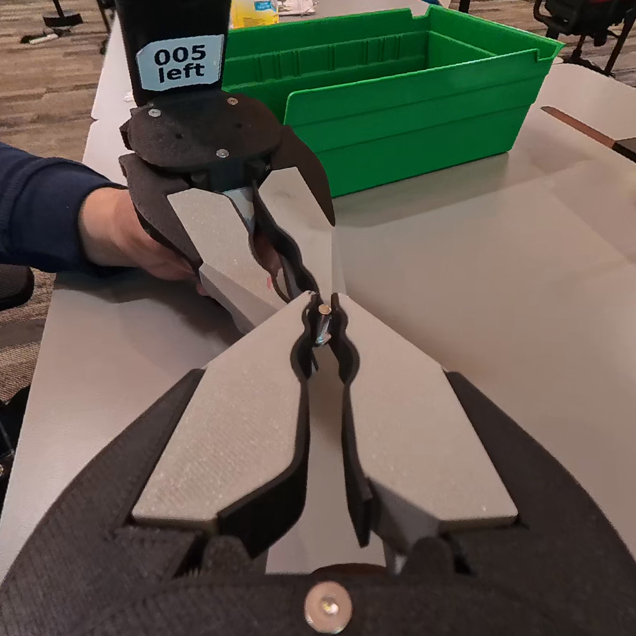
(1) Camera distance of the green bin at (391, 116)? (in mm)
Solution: Somewhere near 354 mm.
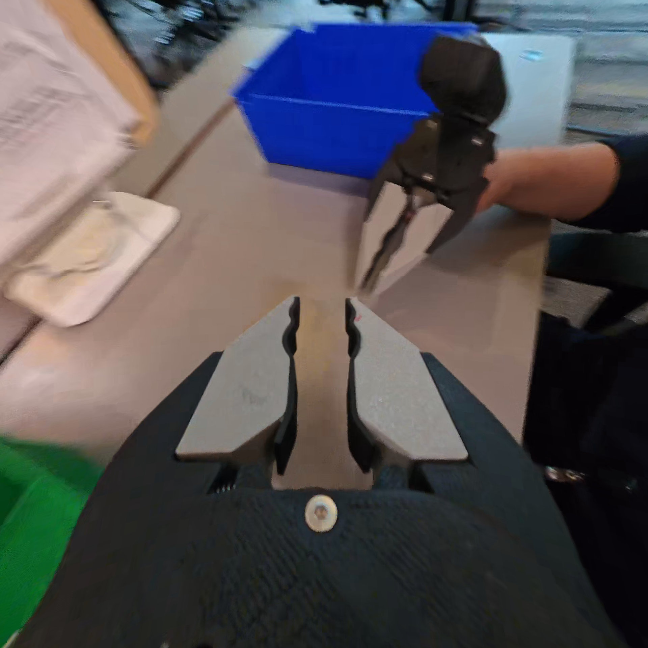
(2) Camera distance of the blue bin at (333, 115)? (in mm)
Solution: Somewhere near 340 mm.
